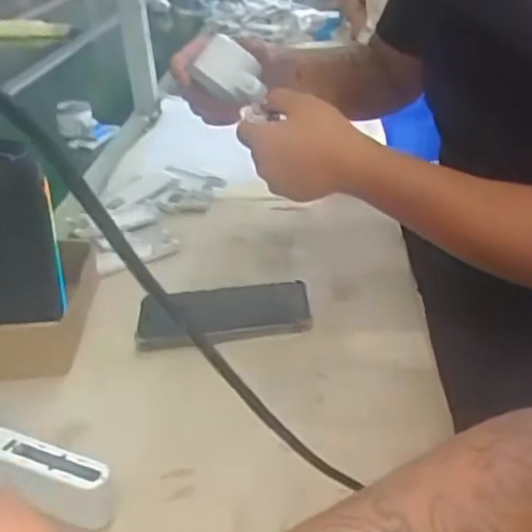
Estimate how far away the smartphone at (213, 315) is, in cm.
66.2
